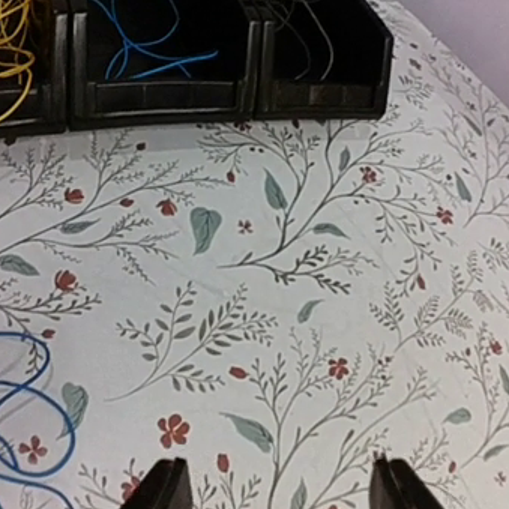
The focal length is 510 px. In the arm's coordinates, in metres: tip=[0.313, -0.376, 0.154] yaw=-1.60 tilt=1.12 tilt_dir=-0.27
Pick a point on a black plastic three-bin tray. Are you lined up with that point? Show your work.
Black plastic three-bin tray: at (299, 63)
Going straight down, the gripper lands at: (140, 507)
Offset right in the picture ~ 0.078 m
Offset up in the picture ~ 0.327 m
Picture right, in the arm's axes = (cos(yaw), sin(yaw)) = (cos(-1.60), sin(-1.60)) = (-0.029, -1.000)
Picture up, in the arm's axes = (-sin(yaw), cos(yaw)) = (1.000, -0.029)
Move = offset right * picture right + offset up * picture up = 0.078 * (-0.029, -1.000) + 0.327 * (1.000, -0.029) = (0.325, -0.087) m
Goal = tip + move = (0.313, -0.376) + (0.325, -0.087) = (0.638, -0.463) m
Length of the move = sqrt(0.325**2 + (-0.087)**2) = 0.336 m
Lined up (within 0.02 m)? 0.336 >= 0.02, so no
